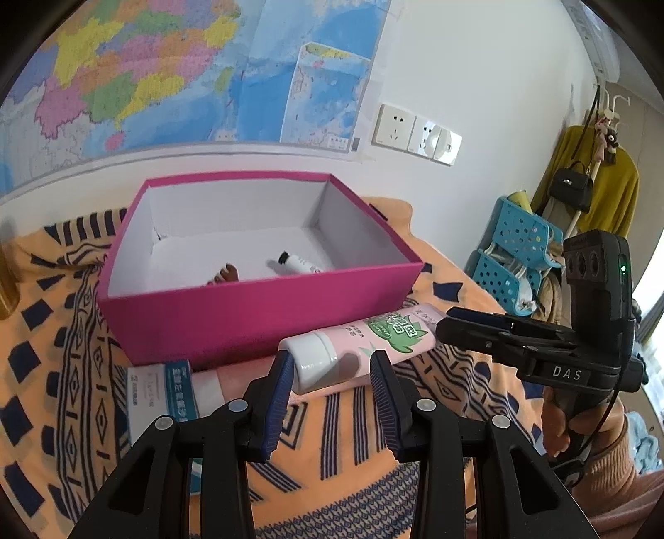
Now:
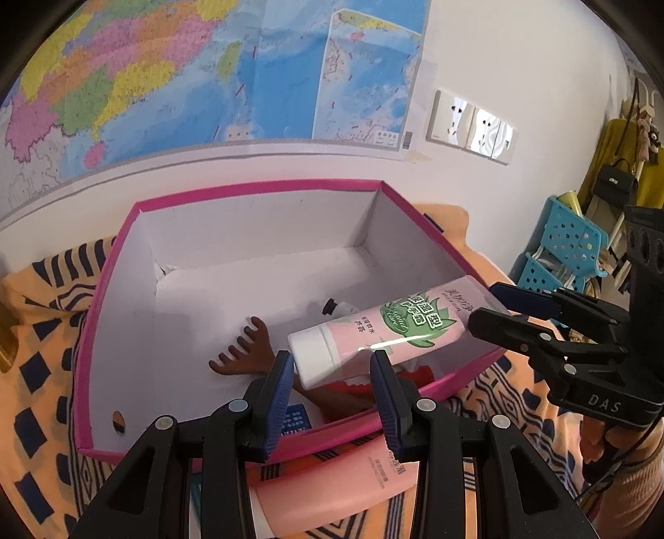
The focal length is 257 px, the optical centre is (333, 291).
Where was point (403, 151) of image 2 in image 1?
[351, 153]
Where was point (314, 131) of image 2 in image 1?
[281, 136]
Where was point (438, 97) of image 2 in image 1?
[382, 109]
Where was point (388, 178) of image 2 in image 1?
[339, 175]
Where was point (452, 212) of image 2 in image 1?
[396, 205]
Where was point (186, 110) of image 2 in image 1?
[189, 115]
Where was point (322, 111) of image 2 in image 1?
[288, 121]
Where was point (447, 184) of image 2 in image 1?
[392, 181]
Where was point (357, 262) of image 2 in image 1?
[312, 239]
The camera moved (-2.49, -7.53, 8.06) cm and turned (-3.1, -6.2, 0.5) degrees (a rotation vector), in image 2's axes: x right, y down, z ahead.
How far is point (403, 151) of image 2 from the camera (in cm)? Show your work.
Match in image 1: (351, 153)
Lens distortion: too large to triangulate
Depth by eye ≈ 32.5 cm
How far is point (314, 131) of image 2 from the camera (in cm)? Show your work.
Match in image 1: (281, 136)
Lens distortion: too large to triangulate
Depth by eye ≈ 26.6 cm
